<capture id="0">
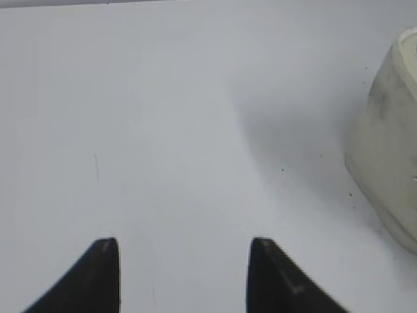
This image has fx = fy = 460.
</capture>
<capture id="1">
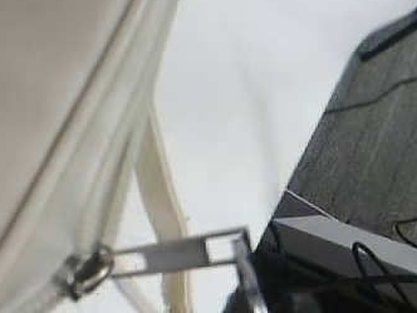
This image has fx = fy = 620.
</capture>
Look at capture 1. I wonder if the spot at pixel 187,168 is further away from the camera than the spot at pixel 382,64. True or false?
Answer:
False
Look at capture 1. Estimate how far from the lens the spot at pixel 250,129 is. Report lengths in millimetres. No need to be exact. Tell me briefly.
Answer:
I'd say 298 millimeters.
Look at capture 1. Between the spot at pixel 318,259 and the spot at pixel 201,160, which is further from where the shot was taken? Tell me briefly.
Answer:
The spot at pixel 318,259.
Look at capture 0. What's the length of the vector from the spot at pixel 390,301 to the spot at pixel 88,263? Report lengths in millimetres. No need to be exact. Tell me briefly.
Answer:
Approximately 346 millimeters.
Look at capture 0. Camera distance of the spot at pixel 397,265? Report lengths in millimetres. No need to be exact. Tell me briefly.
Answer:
The spot at pixel 397,265 sits about 407 millimeters away.
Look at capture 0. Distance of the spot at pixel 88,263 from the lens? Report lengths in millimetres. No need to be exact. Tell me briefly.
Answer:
About 99 millimeters from the camera.
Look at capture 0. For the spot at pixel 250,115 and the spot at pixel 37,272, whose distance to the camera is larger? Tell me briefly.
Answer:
The spot at pixel 250,115 is further.
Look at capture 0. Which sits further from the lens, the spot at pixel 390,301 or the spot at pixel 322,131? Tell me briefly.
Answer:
It would be the spot at pixel 322,131.
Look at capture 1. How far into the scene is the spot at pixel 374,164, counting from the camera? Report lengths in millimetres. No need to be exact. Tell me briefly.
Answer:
The depth is 1117 millimeters.
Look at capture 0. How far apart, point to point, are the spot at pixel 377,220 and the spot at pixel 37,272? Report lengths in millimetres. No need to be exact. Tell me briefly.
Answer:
Approximately 301 millimeters.
